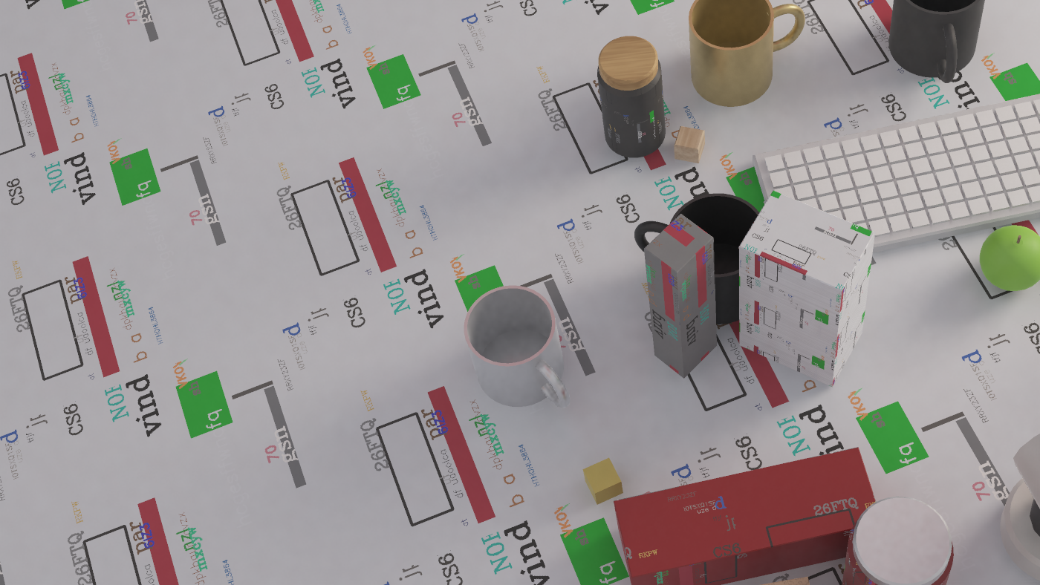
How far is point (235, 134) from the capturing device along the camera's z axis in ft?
5.668

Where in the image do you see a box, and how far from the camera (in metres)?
[682,295], 1.400 metres

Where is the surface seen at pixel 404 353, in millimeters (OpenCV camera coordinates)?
(-109, 57, 1575)

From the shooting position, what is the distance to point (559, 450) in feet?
4.941

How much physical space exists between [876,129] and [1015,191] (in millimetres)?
146

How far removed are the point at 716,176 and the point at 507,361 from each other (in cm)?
28.3

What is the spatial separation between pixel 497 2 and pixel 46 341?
58.5cm

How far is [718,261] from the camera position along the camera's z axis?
1.580 m

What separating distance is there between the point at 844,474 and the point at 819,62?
0.485m

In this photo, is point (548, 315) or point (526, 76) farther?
point (526, 76)

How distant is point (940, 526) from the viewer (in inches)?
50.80

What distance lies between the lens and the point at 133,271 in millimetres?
1657

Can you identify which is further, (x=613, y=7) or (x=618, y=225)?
(x=613, y=7)

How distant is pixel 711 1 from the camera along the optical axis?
1.647 meters

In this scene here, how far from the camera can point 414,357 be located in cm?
157.1

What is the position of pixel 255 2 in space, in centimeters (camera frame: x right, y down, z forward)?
(-28.9, -31.6, 181.5)

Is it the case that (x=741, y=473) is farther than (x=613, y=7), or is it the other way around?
(x=613, y=7)

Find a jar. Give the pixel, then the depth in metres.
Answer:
(631, 96), 1.561 metres

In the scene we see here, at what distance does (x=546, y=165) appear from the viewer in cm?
166.3
